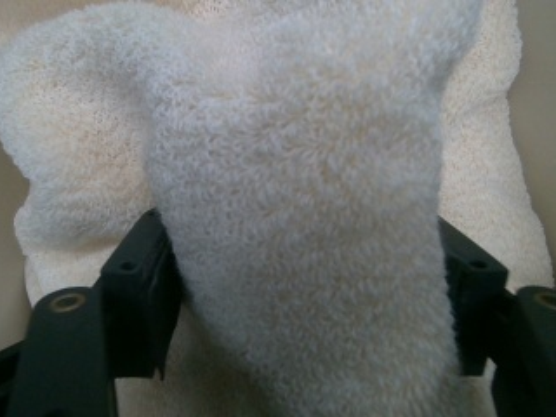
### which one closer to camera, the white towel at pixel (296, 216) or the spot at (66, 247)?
That's the white towel at pixel (296, 216).

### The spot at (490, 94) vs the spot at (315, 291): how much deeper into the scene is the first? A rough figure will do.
It's 4 cm farther away.

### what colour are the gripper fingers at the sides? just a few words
black or very dark

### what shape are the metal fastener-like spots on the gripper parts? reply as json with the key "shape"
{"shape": "round"}

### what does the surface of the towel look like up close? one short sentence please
it has a fuzzy, looped terry texture.

